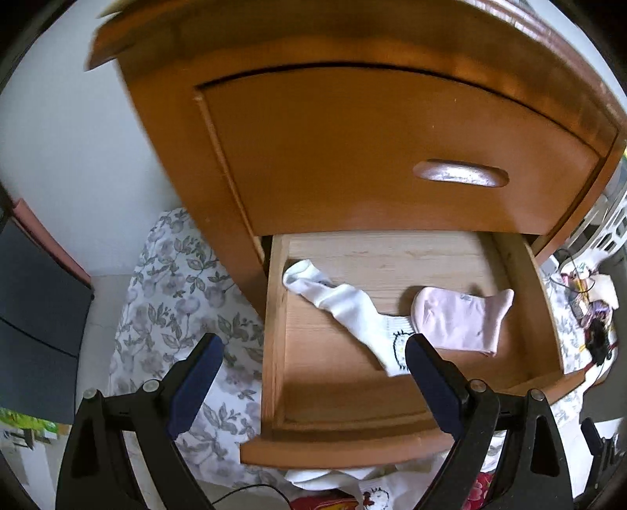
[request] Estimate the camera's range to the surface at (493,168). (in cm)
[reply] 14.5 cm.
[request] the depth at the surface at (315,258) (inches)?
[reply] 12.8 in.
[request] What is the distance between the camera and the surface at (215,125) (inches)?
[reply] 4.8 in.
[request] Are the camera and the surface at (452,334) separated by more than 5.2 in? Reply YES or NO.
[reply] YES.
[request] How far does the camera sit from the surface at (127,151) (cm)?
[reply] 46.5 cm.
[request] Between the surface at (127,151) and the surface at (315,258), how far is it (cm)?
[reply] 63.2 cm.
